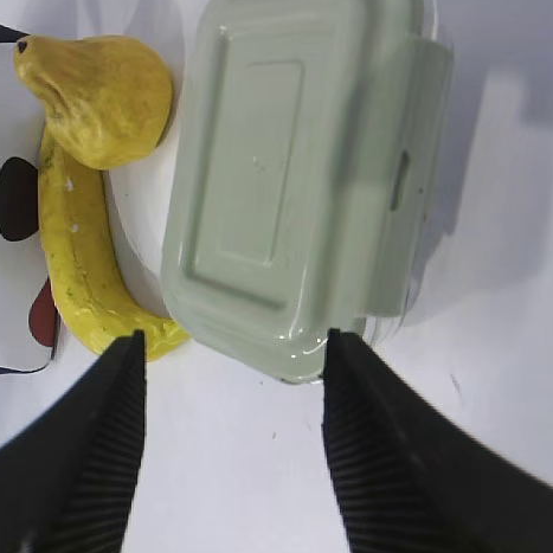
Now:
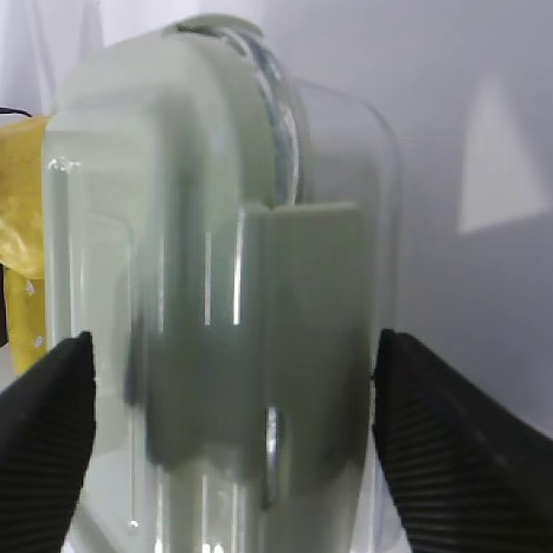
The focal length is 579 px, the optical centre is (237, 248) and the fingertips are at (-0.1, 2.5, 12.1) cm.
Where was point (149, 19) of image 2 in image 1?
out of view
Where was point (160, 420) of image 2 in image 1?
[339, 152]
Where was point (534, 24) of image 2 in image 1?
out of view
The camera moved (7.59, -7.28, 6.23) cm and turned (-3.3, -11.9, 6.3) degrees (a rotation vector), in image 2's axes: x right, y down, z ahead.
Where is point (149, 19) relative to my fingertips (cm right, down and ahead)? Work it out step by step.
In image 1: out of view, so can't triangulate
Estimated depth: about 22.8 cm
Right of the camera = (x - centre x) * depth / focal length = (149 - 237) * 22.8 / 579 = -3.5 cm
Down from the camera = (y - centre y) * depth / focal length = (19 - 248) * 22.8 / 579 = -9.0 cm
Offset = (right, down, depth) - fingertips = (-3.5, -9.0, 22.8) - (-0.1, 2.5, 12.1) = (-3.4, -11.5, 10.7) cm
Between the fingers? no
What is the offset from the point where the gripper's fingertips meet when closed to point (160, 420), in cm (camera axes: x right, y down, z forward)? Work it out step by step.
In image 1: (339, 152)
Lens distortion: small
Without the rotation = (339, 152) rotated by (3.3, 11.9, -6.3) degrees = (457, 92)
Disparity in y = 92 - 420 = -328 px
Pixels from centre = 92 - 248 = -156 px
Depth = (focal length * move down - pixels from centre * move ahead) / disparity = (579 * (-7.28) - (-156) * 6.23) / (-328) = (-4215.12 - (-971.88)) / (-328) = -3243.24 / (-328) = 9.9 cm
Right of the camera = (x - centre x) * depth / focal length = (160 - 237) * 9.9 / 579 = -1.3 cm
Down from the camera = (y - centre y) * depth / focal length = (420 - 248) * 9.9 / 579 = 2.9 cm
Offset = (right, down, depth) - fingertips = (-1.3, 2.9, 9.9) - (-0.1, 2.5, 12.1) = (-1.2, 0.4, -2.2) cm
Between the fingers? yes
